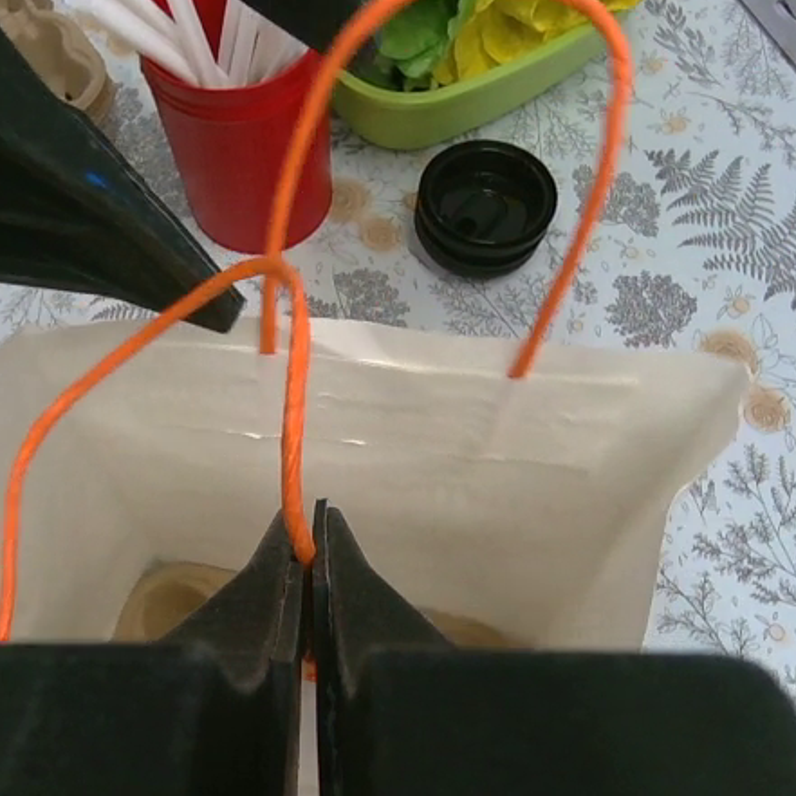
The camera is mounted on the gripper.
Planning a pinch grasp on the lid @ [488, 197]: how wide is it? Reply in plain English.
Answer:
My estimate is 8.9 cm.
